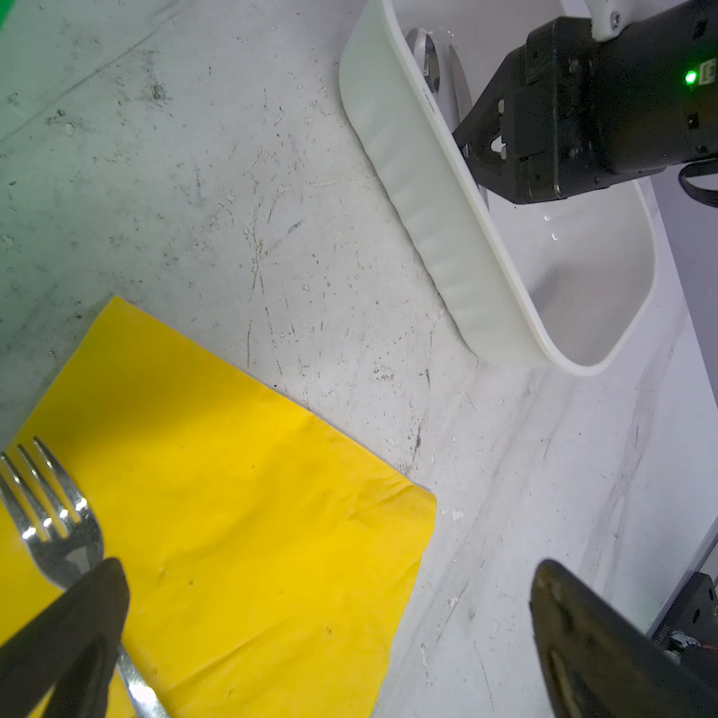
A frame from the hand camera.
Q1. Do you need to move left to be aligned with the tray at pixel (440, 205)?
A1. No

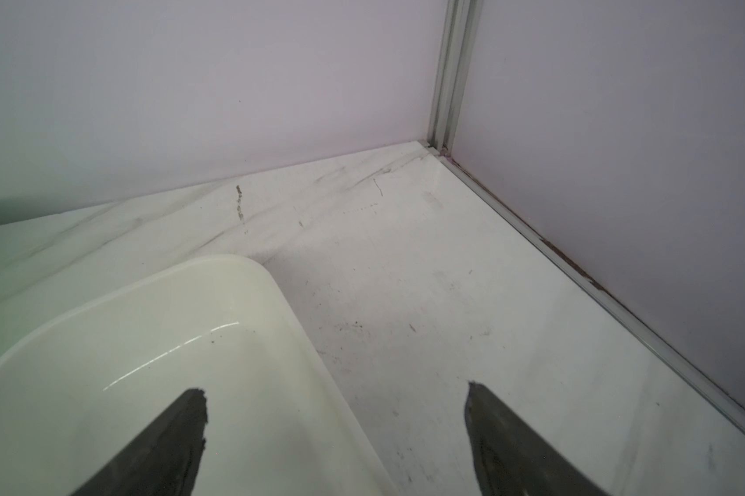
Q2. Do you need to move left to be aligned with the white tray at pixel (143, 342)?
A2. Yes

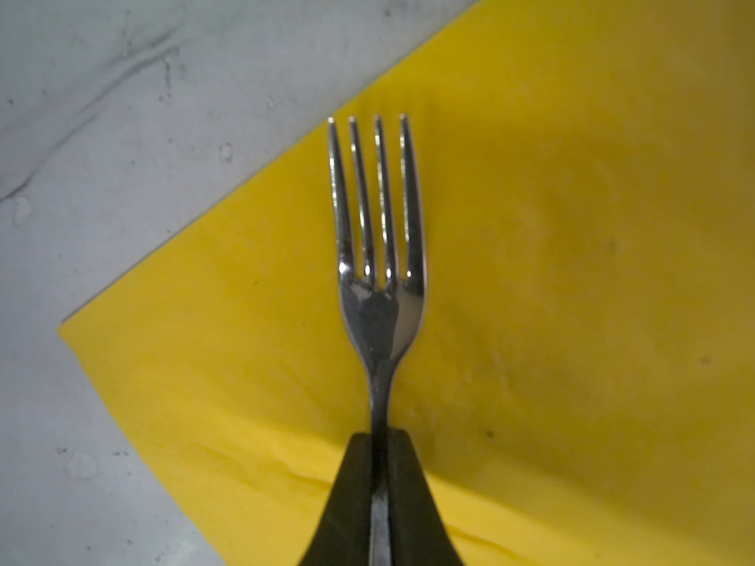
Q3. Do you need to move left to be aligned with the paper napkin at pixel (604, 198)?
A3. No

